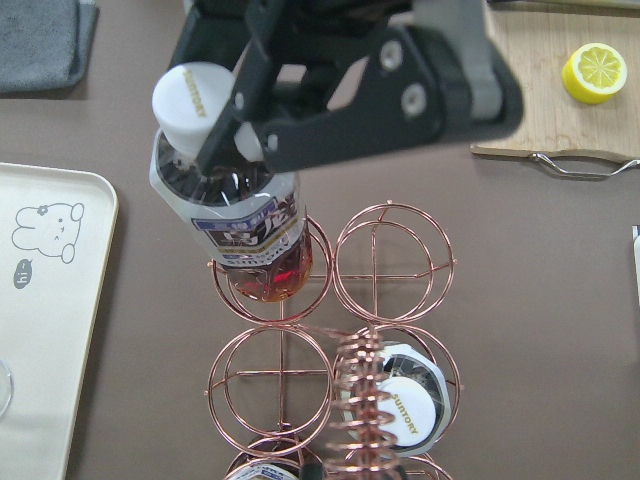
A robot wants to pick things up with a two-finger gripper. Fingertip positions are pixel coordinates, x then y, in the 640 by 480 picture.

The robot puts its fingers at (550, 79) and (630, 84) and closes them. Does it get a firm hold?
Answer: Yes

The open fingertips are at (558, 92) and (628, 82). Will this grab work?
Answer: Yes

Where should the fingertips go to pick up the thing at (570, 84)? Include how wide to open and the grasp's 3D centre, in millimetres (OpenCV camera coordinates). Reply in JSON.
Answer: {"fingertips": [[562, 50], [618, 104]], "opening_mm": 81, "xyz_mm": [286, -176, 492]}

